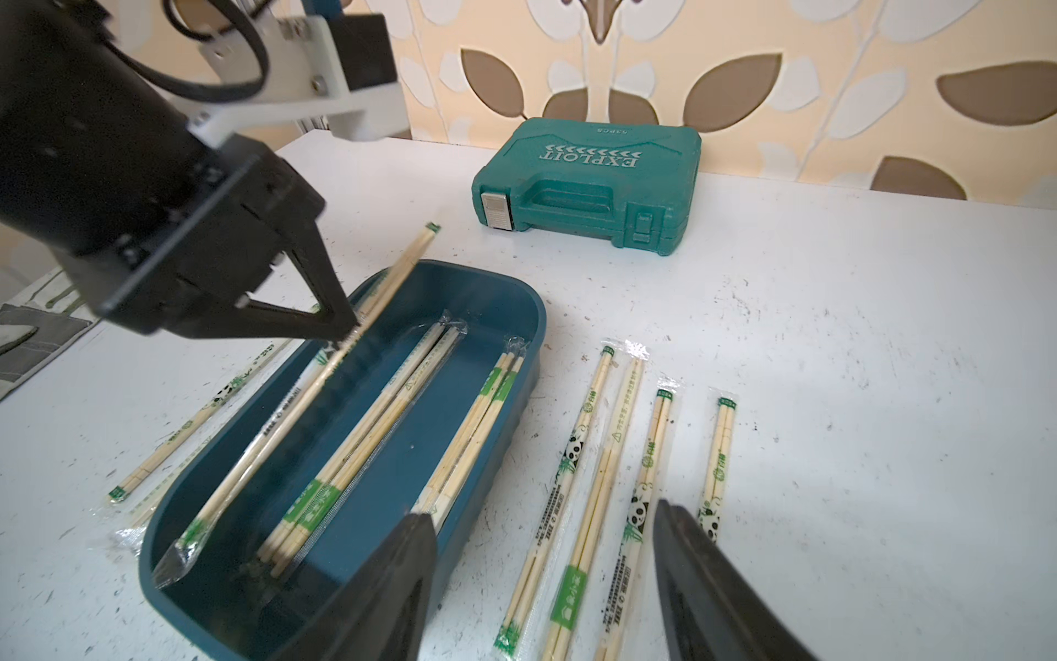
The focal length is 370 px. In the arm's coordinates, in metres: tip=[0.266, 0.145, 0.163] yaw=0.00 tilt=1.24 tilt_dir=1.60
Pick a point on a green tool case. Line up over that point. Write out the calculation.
Green tool case: pixel (574, 177)
Spot straight below the gripper: (564, 630)
Gap right in the image ~ 0.031 m
Gap up in the image ~ 0.374 m
Image right, in the arm's axes = (cos(yaw), sin(yaw)) = (cos(0.00), sin(0.00)) = (1.000, 0.000)
Image up, in the arm's axes = (-sin(yaw), cos(yaw)) = (0.000, 1.000)
Move = gap right * image right + gap up * image up = 0.031 * (1.000, 0.000) + 0.374 * (0.000, 1.000) = (0.031, 0.374) m
Target = tip + move = (0.266, 0.145) + (0.031, 0.374) = (0.297, 0.519) m
Distance to move = sqrt(0.031**2 + 0.374**2) = 0.375 m
Lined up before the move (within 0.02 m)? 0.375 >= 0.02, so no
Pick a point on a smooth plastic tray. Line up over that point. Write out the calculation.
Smooth plastic tray: pixel (207, 590)
Spot straight below the gripper: (564, 630)
Gap right in the image ~ -0.200 m
Gap up in the image ~ 0.014 m
Image right, in the arm's axes = (cos(yaw), sin(yaw)) = (cos(0.00), sin(0.00)) = (1.000, 0.000)
Image up, in the arm's axes = (-sin(yaw), cos(yaw)) = (0.000, 1.000)
Move = gap right * image right + gap up * image up = -0.200 * (1.000, 0.000) + 0.014 * (0.000, 1.000) = (-0.200, 0.014) m
Target = tip + move = (0.266, 0.145) + (-0.200, 0.014) = (0.066, 0.159) m
Distance to move = sqrt((-0.200)**2 + 0.014**2) = 0.200 m
Lined up before the move (within 0.02 m)? 0.200 >= 0.02, so no
